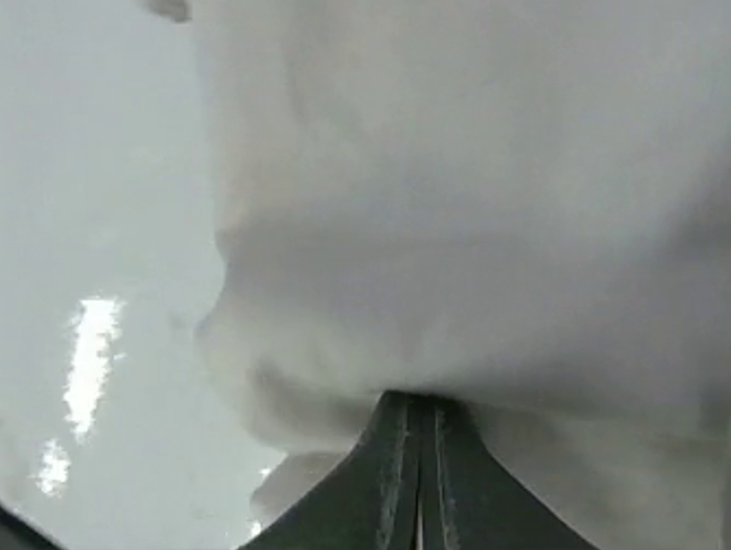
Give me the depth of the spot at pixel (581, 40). approximately 12.3 cm
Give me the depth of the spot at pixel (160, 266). approximately 17.3 cm
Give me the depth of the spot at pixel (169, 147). approximately 16.2 cm
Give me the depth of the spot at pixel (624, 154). approximately 12.4 cm
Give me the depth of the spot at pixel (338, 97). approximately 14.3 cm
